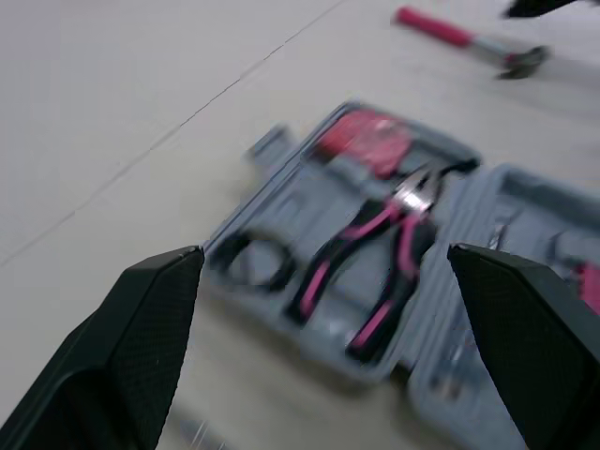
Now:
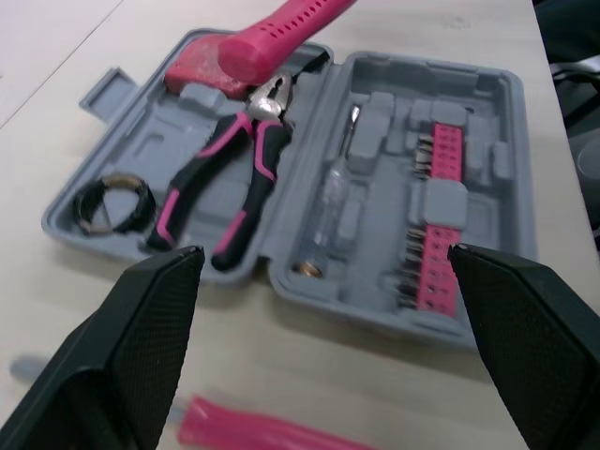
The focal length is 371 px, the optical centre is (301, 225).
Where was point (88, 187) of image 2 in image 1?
[236, 236]
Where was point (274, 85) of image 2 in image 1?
[421, 178]
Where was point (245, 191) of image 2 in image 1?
[384, 282]
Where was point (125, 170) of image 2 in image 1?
[269, 225]
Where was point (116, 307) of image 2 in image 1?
on the gripper
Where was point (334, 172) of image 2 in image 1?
hidden
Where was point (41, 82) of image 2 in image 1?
[197, 113]
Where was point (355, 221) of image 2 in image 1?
hidden
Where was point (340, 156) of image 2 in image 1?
hidden
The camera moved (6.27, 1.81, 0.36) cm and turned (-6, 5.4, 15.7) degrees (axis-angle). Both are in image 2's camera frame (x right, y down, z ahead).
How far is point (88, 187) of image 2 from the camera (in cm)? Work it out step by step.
Same point in image 1: (236, 236)
Lens distortion: small
With the camera's turn undone = (236, 236) rotated by (6, -5.4, -15.7) degrees = (200, 220)
Disparity in x = 200 - 88 = 112 px
Pixels from centre = 200 - 301 = -101 px
Depth = (focal length × move right - pixels from centre × move ahead) / disparity = (371 × 6.27 - (-101) × 0.36) / 112 = (2326.17 - (-36.36)) / 112 = 2362.53 / 112 = 21.1 cm
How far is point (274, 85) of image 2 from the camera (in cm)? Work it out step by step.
Same point in image 1: (421, 178)
Lens distortion: small
With the camera's turn undone = (421, 178) rotated by (6, -5.4, -15.7) degrees = (364, 114)
Disparity in x = 364 - 274 = 90 px
Pixels from centre = 364 - 301 = 63 px
Depth = (focal length × move right - pixels from centre × move ahead) / disparity = (371 × 6.27 - 63 × 0.36) / 90 = (2326.17 - 22.68) / 90 = 2303.49 / 90 = 25.6 cm
